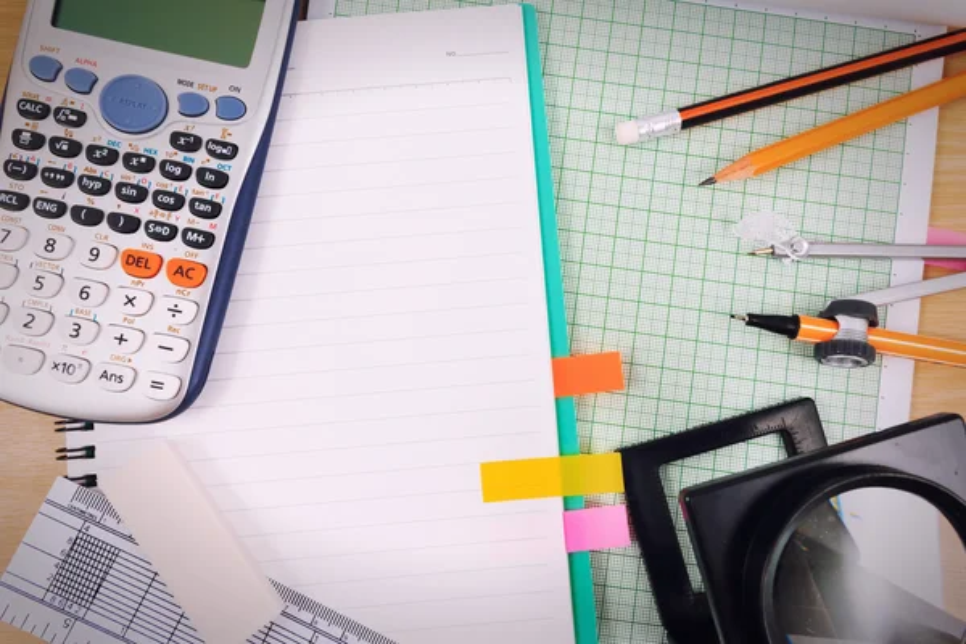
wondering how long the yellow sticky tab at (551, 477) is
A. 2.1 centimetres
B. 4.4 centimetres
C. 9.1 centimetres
B.
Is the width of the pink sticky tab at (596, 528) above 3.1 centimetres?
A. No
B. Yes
A.
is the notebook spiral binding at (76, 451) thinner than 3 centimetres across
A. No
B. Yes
B.
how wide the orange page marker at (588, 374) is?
1.1 centimetres.
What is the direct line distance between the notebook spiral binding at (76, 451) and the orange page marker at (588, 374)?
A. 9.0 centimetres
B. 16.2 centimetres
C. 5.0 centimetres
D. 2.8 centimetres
B.
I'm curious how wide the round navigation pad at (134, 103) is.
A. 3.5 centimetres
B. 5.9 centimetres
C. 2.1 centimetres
C.
